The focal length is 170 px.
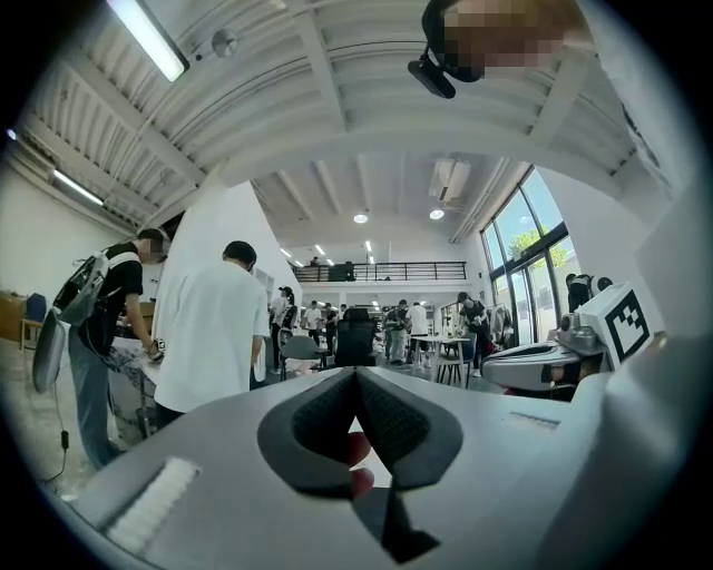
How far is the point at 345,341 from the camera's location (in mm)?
1920

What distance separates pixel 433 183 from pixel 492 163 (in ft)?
6.116

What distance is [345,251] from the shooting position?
707.2 cm

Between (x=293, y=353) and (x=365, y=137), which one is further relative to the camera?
(x=293, y=353)

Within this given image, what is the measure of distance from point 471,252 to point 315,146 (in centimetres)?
659.7

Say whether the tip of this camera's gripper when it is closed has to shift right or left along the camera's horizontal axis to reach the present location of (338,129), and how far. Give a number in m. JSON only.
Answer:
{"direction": "left", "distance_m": 0.157}

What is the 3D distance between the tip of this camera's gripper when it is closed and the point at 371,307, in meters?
6.692

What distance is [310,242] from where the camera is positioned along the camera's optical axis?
7.179 metres

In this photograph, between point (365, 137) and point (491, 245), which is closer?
point (365, 137)

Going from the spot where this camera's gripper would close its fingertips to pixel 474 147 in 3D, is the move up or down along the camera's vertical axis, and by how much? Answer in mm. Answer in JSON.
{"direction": "up", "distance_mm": 1196}

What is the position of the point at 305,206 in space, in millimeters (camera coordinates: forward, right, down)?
(6668, -2171, -3285)

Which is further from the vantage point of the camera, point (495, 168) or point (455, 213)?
point (455, 213)

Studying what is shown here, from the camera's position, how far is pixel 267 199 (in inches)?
237.38

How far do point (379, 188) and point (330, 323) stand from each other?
16.167ft

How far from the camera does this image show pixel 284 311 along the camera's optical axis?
279.3 cm

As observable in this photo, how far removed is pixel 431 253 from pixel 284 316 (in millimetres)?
5957

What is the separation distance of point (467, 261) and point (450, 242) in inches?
40.91

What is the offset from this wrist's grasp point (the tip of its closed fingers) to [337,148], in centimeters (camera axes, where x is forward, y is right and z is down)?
(107.7, -17.2, -118.7)

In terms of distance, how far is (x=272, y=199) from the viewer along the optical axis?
6049 mm

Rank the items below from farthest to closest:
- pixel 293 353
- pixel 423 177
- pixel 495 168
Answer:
pixel 423 177 → pixel 495 168 → pixel 293 353

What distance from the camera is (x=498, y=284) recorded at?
4561 mm

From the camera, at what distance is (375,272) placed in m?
6.593

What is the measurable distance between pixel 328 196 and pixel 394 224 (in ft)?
9.809

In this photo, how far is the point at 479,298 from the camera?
5188mm

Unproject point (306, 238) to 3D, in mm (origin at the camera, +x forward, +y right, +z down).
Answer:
(7218, -2220, -1985)

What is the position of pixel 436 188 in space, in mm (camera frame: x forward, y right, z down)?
(4702, 2564, -3048)

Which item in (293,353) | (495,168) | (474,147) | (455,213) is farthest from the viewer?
(455,213)
